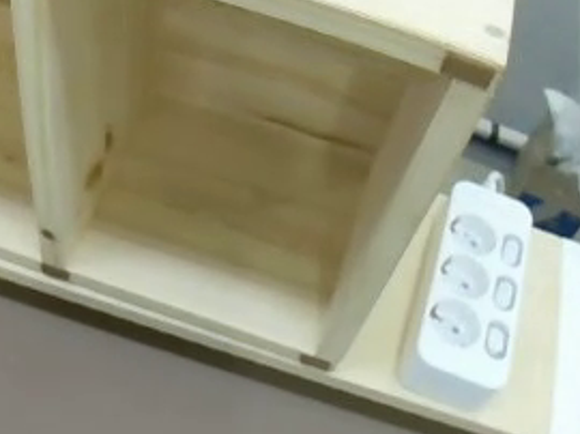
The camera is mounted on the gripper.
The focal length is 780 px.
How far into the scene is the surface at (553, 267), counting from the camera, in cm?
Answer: 63.1 centimetres
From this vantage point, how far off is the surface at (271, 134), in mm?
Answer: 616 millimetres
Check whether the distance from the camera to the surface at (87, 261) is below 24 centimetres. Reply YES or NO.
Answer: NO
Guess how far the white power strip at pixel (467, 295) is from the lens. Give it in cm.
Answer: 54.3 centimetres
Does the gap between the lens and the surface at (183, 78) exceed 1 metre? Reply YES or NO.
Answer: NO
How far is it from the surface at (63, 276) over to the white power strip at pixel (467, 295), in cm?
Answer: 28.3 centimetres
